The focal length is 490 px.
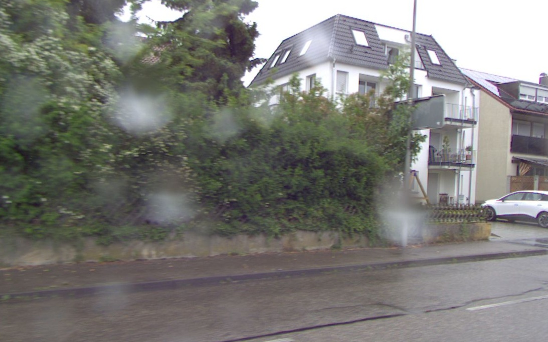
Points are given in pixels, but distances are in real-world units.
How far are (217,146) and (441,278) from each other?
5.16 meters

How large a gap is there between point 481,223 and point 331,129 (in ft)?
22.4

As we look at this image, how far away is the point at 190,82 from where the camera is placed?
1651 cm

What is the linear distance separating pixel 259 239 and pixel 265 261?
1.55 meters

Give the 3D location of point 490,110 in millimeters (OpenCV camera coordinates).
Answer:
(15886, -4232, 37295)

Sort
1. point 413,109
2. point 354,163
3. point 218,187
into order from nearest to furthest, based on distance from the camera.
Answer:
point 218,187 < point 354,163 < point 413,109

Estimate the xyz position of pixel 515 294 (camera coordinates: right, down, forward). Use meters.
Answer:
(3.60, 1.78, 7.48)

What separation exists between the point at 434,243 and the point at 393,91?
4028 mm

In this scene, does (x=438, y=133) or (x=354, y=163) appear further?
(x=438, y=133)

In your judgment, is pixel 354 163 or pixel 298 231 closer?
pixel 298 231

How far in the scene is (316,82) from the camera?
39.2 feet

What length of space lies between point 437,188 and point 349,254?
27.8 meters

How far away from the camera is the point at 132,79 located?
873 cm

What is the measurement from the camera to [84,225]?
8.95 m

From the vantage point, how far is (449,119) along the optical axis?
1323 inches

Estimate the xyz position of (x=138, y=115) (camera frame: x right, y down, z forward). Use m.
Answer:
(-2.72, -1.07, 9.80)

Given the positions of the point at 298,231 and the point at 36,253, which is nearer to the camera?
the point at 36,253

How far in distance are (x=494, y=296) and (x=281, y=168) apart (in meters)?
5.36

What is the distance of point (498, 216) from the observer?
23981 mm

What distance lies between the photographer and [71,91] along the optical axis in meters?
9.18

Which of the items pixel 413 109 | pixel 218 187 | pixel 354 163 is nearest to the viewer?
pixel 218 187

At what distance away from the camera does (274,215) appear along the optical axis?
447 inches

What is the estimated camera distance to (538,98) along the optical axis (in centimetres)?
4038
